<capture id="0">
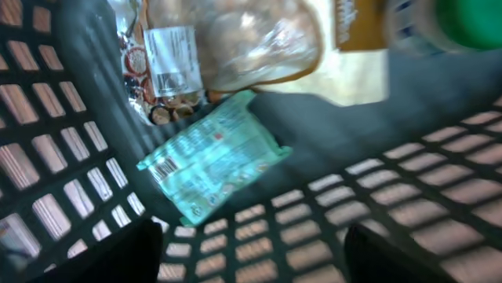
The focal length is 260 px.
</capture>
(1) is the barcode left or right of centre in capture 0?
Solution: left
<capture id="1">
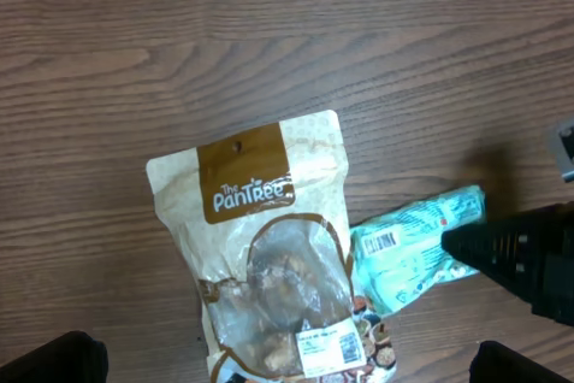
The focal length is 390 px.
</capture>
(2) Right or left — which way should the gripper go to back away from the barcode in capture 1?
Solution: left
